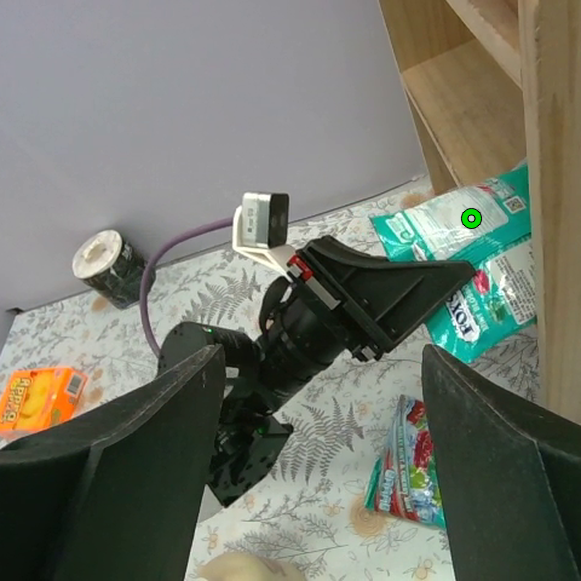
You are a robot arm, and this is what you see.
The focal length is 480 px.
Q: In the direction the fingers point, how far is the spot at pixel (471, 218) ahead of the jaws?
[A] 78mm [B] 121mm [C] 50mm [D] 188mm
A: [D] 188mm
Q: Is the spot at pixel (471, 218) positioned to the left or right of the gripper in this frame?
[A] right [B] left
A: [A] right
